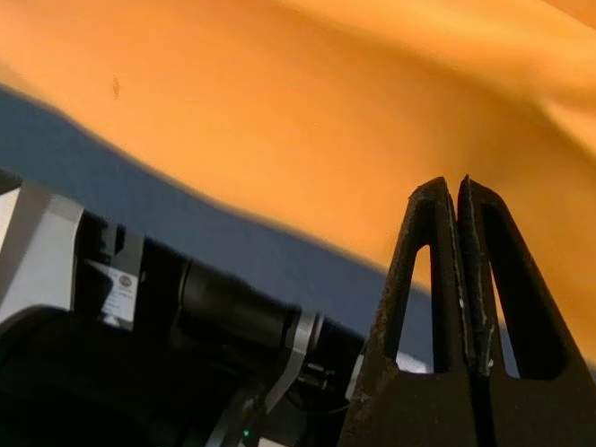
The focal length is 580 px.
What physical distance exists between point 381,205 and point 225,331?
52.2 centimetres

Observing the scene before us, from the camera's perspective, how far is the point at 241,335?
2.176 ft

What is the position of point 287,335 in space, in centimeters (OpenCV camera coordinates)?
(-0.9, 11.9, 63.6)

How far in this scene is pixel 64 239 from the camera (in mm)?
652

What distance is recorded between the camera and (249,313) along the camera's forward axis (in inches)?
25.82

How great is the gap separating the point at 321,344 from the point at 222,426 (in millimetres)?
242

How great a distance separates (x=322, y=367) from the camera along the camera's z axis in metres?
0.62

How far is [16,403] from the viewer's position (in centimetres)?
35.7

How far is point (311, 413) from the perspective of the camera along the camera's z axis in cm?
65.7

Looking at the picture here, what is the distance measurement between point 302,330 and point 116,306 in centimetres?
23.5

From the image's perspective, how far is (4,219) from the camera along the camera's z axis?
28.08 inches

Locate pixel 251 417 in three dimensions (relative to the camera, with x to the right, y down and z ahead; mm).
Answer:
(-30, 134, 414)

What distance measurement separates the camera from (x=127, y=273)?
698mm

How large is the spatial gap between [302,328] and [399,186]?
47.9cm

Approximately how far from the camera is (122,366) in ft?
1.38

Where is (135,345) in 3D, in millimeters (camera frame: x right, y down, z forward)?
(-112, 86, 442)
